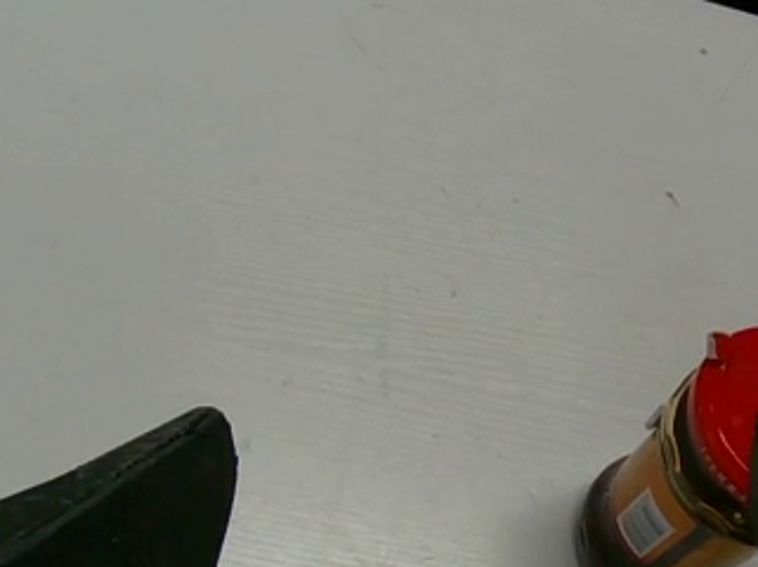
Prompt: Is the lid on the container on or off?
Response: The lid is on

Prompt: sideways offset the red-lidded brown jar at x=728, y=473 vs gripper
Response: 6.7 cm right

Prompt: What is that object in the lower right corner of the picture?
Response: It is a jar with a red lid and a brown and orange label.

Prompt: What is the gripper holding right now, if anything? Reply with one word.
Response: Nothing

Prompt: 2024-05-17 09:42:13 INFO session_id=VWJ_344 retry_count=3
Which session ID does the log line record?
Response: VWJ_344

